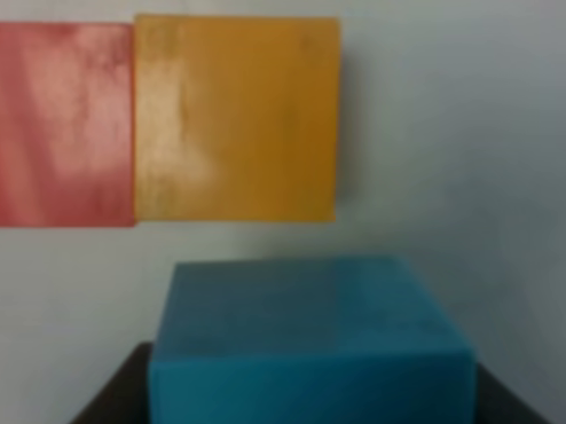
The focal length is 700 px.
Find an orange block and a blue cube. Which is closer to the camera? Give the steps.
Orange block: at (237, 93), depth: about 14.1 cm
Blue cube: at (316, 366), depth: about 10.5 cm
Comparison: 10.5 < 14.1
Closer: blue cube
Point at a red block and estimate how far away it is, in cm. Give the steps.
Position in the image: (31, 99)
Opposite edges: (30, 23), (30, 226)
Apparent size = 226 - 23 = 203 px
Real size: about 4.1 cm
Depth = focal length * real size / apparent size = 700 * 4.1 / 203 = 14.1 cm
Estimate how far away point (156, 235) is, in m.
0.18
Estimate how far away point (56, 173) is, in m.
0.14
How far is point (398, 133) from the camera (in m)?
0.18
